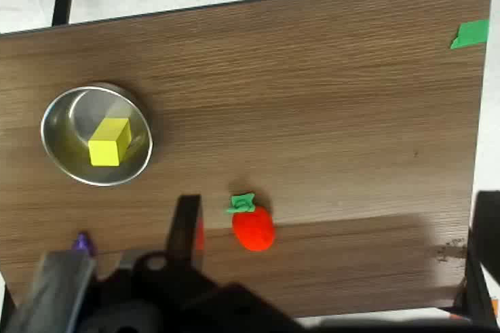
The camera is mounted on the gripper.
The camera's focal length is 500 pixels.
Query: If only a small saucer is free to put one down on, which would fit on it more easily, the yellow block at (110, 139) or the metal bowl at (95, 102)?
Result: The yellow block.
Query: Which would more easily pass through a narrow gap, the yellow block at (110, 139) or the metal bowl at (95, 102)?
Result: The yellow block.
